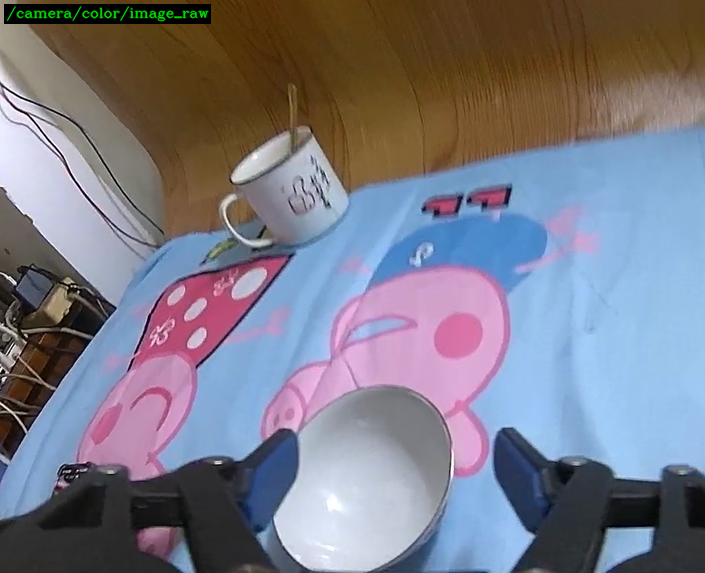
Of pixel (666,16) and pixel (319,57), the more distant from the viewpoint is pixel (319,57).
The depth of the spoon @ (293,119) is 18.6 inches.
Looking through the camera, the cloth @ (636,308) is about 8.9 inches away.
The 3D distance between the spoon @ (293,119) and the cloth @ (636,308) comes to 14.7 inches.
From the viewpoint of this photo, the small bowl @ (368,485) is 8.5 inches away.
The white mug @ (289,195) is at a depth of 17.1 inches.
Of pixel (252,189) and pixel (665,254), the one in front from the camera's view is pixel (665,254).
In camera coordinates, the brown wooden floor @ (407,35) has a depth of 16.4 inches.
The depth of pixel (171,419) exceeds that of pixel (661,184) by 3.6 inches.
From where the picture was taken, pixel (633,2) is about 12.0 inches away.
